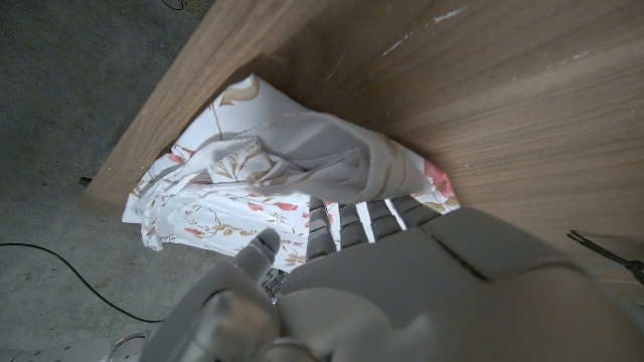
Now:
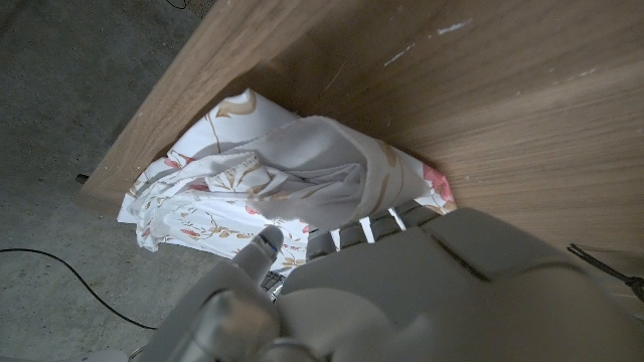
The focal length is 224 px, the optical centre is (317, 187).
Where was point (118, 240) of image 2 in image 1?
[122, 242]
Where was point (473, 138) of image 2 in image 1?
[471, 125]
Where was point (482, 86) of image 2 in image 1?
[479, 73]
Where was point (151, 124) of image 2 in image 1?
[155, 122]
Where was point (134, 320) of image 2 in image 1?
[139, 320]
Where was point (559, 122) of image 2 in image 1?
[555, 106]
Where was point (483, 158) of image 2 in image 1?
[482, 145]
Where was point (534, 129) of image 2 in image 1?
[531, 114]
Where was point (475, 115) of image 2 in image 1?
[472, 101]
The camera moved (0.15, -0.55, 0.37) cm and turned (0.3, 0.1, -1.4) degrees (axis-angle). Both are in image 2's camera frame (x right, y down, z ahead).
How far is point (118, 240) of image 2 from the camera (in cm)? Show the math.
Same point in image 1: (122, 242)
Lens distortion: small
Without the rotation = (122, 242) rotated by (-0.3, -0.1, 1.4) degrees = (120, 239)
Parallax in x = 120 − 118 = 2 px, too small to triangulate
Depth by eye ≈ 77.6 cm
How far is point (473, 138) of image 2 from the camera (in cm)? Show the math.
Same point in image 1: (471, 125)
Lens distortion: small
Without the rotation = (471, 125) rotated by (-0.3, -0.1, 1.4) degrees = (472, 130)
Parallax in y = 130 − 138 = -8 px, too small to triangulate
Depth by eye ≈ 15.0 cm
